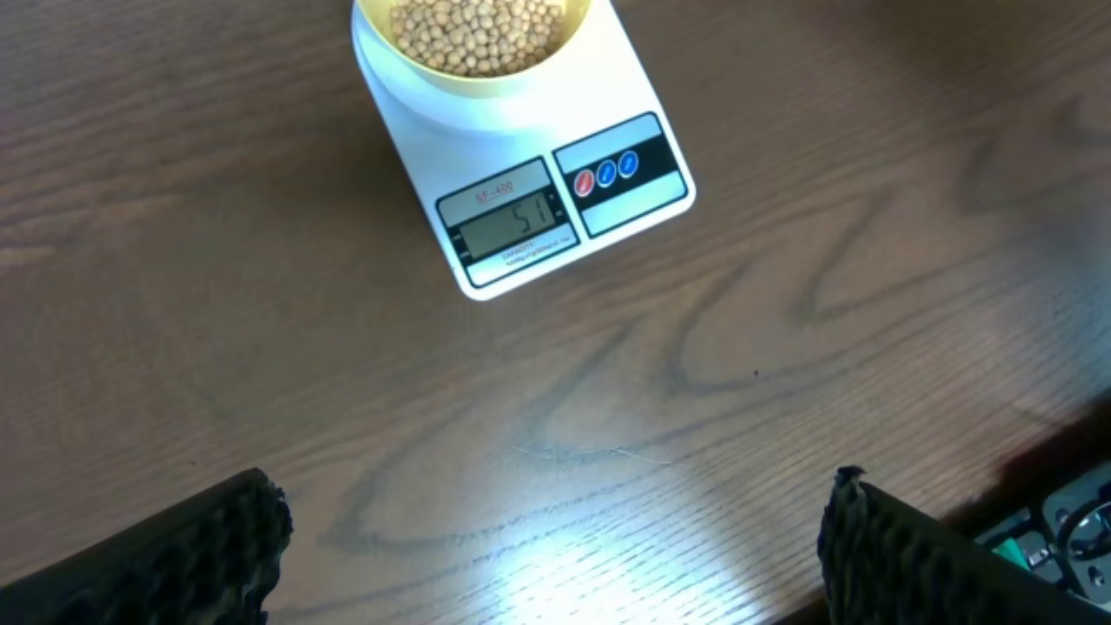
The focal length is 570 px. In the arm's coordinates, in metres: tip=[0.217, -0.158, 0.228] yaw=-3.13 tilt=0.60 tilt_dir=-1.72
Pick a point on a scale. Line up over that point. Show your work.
Scale: at (545, 165)
Spot straight below the gripper: (513, 426)
Error right in the image ~ 0.014 m
Error up in the image ~ 0.148 m
Image right, in the arm's axes = (cos(yaw), sin(yaw)) = (cos(-3.13), sin(-3.13)) = (-1.000, -0.012)
Image up, in the arm's axes = (-sin(yaw), cos(yaw)) = (0.012, -1.000)
Move = error right * image right + error up * image up = 0.014 * (-1.000, -0.012) + 0.148 * (0.012, -1.000) = (-0.012, -0.148) m
Target = tip + move = (0.217, -0.158) + (-0.012, -0.148) = (0.205, -0.306) m
Distance to move = sqrt((-0.012)**2 + (-0.148)**2) = 0.148 m
Lined up to begin with (within 0.02 m)? 0.148 >= 0.02, so no
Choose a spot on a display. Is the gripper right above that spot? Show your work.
Display: at (518, 219)
Spot straight below the gripper: (513, 426)
Error right in the image ~ -0.001 m
Error up in the image ~ 0.117 m
Image right, in the arm's axes = (cos(yaw), sin(yaw)) = (cos(-3.13), sin(-3.13)) = (-1.000, -0.012)
Image up, in the arm's axes = (-sin(yaw), cos(yaw)) = (0.012, -1.000)
Move = error right * image right + error up * image up = -0.001 * (-1.000, -0.012) + 0.117 * (0.012, -1.000) = (0.002, -0.117) m
Target = tip + move = (0.217, -0.158) + (0.002, -0.117) = (0.219, -0.275) m
Distance to move = sqrt(0.002**2 + (-0.117)**2) = 0.117 m
Lined up (within 0.02 m)? 0.117 >= 0.02, so no
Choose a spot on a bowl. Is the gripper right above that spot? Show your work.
Bowl: at (473, 87)
Spot straight below the gripper: (513, 426)
Error right in the image ~ -0.026 m
Error up in the image ~ 0.164 m
Image right, in the arm's axes = (cos(yaw), sin(yaw)) = (cos(-3.13), sin(-3.13)) = (-1.000, -0.012)
Image up, in the arm's axes = (-sin(yaw), cos(yaw)) = (0.012, -1.000)
Move = error right * image right + error up * image up = -0.026 * (-1.000, -0.012) + 0.164 * (0.012, -1.000) = (0.028, -0.164) m
Target = tip + move = (0.217, -0.158) + (0.028, -0.164) = (0.245, -0.322) m
Distance to move = sqrt(0.028**2 + (-0.164)**2) = 0.166 m
Lined up (within 0.02 m)? 0.166 >= 0.02, so no
